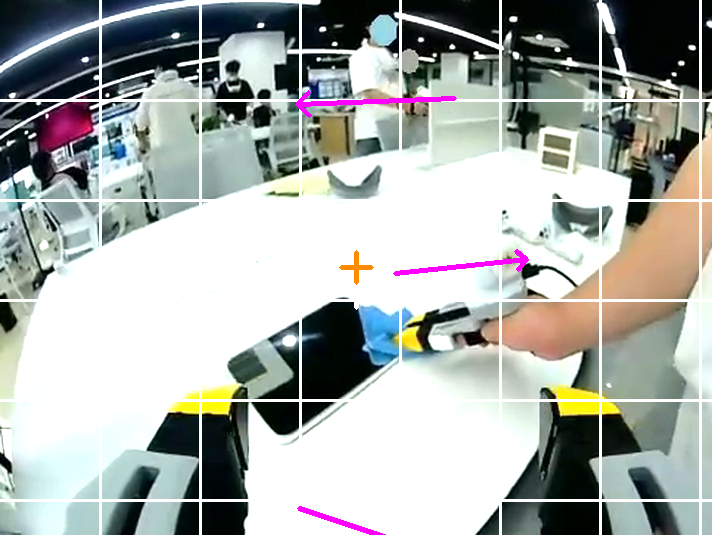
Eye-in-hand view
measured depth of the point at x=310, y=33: 189.1 inches
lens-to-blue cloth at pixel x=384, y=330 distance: 16.4 inches
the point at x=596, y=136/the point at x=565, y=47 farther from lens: the point at x=565, y=47
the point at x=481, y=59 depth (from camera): 175.4 inches
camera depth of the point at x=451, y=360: 15.6 inches
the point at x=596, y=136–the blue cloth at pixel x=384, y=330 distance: 184.6 inches
